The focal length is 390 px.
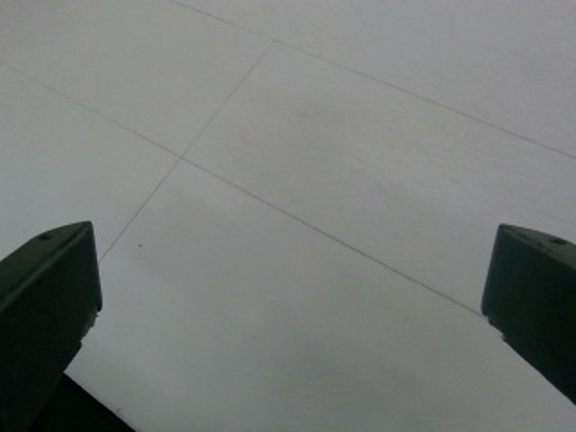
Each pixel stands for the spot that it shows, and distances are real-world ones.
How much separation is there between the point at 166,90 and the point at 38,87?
0.078 meters

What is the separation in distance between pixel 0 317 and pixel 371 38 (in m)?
0.229

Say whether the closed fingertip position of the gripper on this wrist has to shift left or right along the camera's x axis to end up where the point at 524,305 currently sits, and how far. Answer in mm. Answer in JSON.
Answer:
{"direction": "right", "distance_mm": 49}

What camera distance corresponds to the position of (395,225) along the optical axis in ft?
0.602

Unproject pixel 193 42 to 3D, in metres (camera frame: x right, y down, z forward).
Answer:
(-0.057, -0.104, 0.229)

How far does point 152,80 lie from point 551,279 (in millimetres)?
210

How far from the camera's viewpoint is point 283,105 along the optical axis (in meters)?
0.211

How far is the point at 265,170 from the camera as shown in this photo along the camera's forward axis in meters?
0.195

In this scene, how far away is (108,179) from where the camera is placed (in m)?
0.192

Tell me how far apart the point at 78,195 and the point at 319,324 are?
0.436 ft

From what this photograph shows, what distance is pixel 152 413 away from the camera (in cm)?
15.0

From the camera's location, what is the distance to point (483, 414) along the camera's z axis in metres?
0.154

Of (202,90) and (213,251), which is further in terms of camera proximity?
(202,90)

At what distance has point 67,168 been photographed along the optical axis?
0.194 meters

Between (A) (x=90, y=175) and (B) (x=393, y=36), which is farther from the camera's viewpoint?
(B) (x=393, y=36)

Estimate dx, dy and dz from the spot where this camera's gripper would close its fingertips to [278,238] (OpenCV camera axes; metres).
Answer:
(-0.004, 0.004, 0.068)

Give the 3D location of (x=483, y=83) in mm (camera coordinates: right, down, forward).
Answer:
(103, -70, 216)

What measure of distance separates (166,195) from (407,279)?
11.8cm

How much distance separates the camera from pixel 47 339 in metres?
0.070

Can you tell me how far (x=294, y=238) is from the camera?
18.1 cm

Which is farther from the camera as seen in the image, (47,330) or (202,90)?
(202,90)

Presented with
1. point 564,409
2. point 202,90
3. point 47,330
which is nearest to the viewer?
point 47,330

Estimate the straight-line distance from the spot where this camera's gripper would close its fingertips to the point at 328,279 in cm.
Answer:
6.7

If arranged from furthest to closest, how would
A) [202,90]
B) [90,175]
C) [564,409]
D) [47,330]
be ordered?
1. [202,90]
2. [90,175]
3. [564,409]
4. [47,330]

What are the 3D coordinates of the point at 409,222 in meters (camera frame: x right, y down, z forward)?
(0.055, 0.003, 0.184)

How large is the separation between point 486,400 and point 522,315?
3.60 inches

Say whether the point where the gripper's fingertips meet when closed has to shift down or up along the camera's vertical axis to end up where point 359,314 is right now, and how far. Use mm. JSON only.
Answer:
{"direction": "down", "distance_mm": 35}
